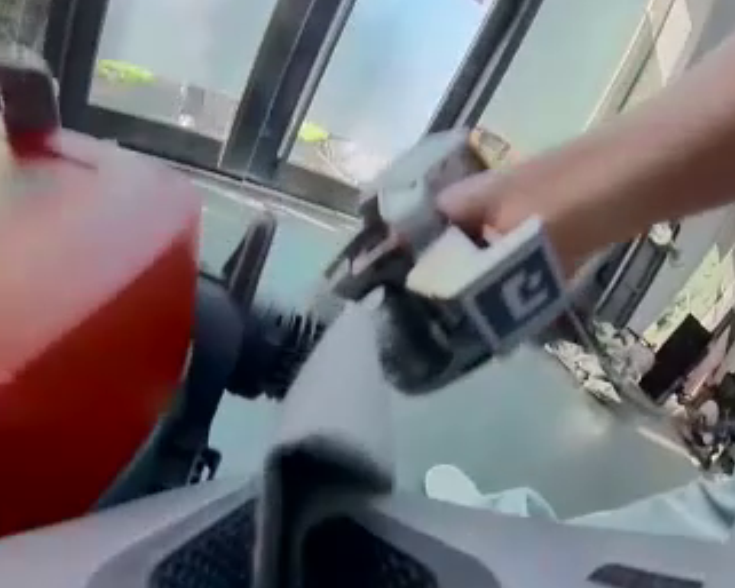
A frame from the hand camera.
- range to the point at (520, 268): 6.5 inches.
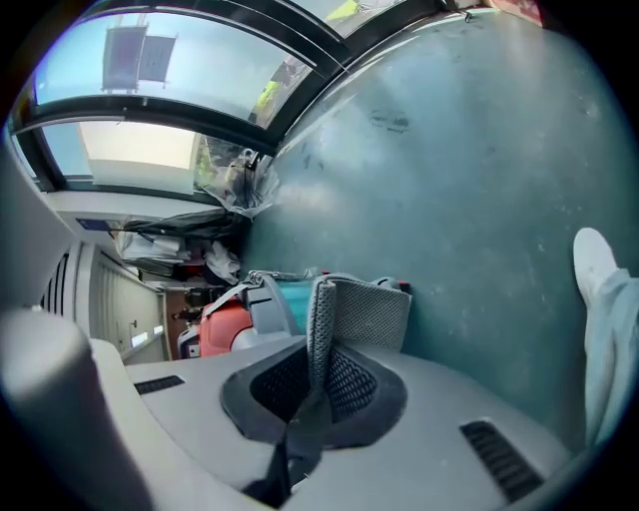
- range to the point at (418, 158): 13.5 inches.
